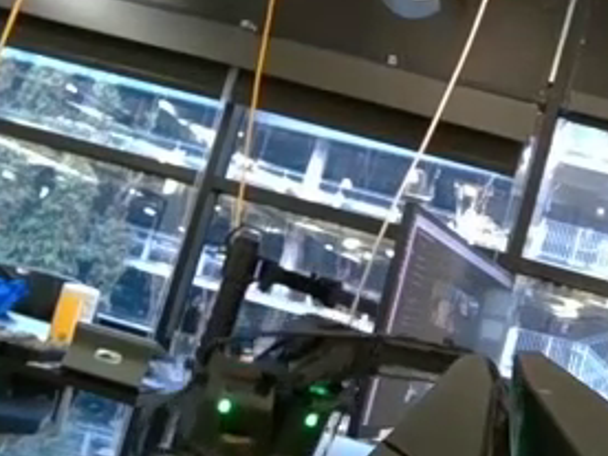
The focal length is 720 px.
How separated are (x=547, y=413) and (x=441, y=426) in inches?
0.50

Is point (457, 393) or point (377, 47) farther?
point (377, 47)

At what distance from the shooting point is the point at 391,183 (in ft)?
11.127

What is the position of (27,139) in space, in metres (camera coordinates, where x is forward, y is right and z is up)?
(3.747, -1.298, 0.417)

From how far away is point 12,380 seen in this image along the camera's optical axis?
3.261 meters

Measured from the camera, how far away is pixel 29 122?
3772mm

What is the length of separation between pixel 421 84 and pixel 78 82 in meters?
1.682

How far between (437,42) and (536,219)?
0.941 m

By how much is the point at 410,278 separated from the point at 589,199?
2.390 m

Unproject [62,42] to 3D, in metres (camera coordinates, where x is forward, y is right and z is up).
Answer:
(3.756, -1.135, 0.889)

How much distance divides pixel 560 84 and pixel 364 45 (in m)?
0.924

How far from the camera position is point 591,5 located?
3162 millimetres

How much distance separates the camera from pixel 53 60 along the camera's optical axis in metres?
3.778

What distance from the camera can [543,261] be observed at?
322.0 centimetres

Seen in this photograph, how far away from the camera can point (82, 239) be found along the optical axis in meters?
3.646

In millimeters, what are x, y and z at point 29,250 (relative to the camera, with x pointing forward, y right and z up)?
(3689, -1280, -113)

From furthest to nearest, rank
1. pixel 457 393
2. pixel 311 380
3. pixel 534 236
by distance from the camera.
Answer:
pixel 534 236, pixel 311 380, pixel 457 393

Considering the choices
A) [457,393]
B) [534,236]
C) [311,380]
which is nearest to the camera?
[457,393]

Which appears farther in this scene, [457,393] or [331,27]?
[331,27]

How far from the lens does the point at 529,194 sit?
3.222 m

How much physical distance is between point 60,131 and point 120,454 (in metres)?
1.573

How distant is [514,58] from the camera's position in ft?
10.571
